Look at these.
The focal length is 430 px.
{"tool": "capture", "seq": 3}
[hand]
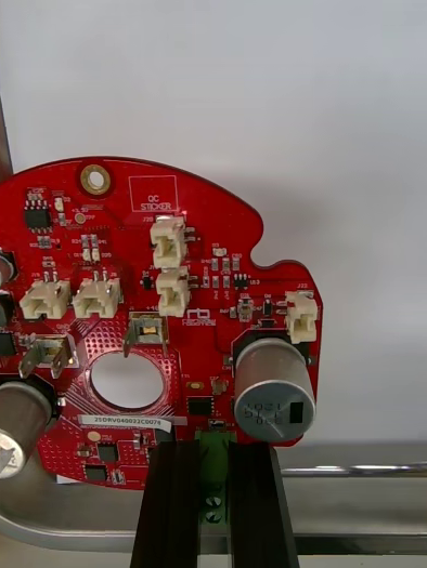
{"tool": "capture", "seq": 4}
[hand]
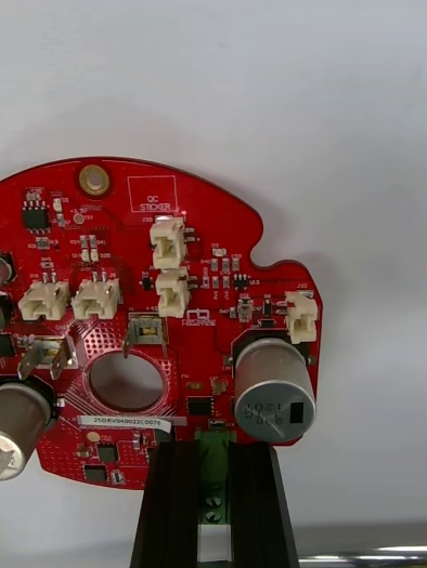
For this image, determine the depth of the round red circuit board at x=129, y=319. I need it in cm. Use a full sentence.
The distance between the camera and the round red circuit board at x=129, y=319 comes out to 9.5cm.
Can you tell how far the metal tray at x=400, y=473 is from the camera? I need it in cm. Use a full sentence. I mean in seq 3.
The picture puts the metal tray at x=400, y=473 at a depth of 17.6cm.
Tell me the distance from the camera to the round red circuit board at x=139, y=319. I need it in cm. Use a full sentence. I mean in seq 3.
The picture puts the round red circuit board at x=139, y=319 at a depth of 9.5cm.
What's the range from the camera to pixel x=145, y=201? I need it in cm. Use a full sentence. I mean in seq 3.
Pixel x=145, y=201 is at a depth of 8.3cm.
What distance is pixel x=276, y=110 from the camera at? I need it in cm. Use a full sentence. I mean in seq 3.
The depth of pixel x=276, y=110 is 12.0cm.
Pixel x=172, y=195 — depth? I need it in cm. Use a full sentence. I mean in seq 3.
Pixel x=172, y=195 lies at roughly 8.2cm from the camera.
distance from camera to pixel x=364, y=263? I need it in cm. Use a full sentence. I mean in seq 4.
The picture puts pixel x=364, y=263 at a depth of 10.5cm.
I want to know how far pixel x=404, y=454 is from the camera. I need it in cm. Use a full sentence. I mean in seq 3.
Relative to the camera, pixel x=404, y=454 sits at a depth of 18.0cm.
